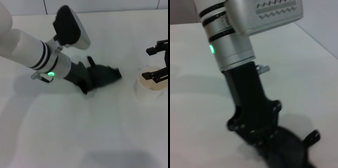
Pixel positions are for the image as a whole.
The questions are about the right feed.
closer: the rag at x=290, y=148 or point x=303, y=127: The rag at x=290, y=148
Euclidean distance the rag at x=290, y=148 to point x=273, y=34: 47.8cm
depth to point x=333, y=137: 39.5cm
point x=171, y=35 depth value: 64.1cm
point x=197, y=58 distance from lens: 55.7cm
point x=273, y=34 or point x=192, y=145 farther away: Point x=273, y=34
point x=210, y=146 depth value: 35.5cm
measured distance point x=303, y=127 to point x=333, y=137: 5.6cm
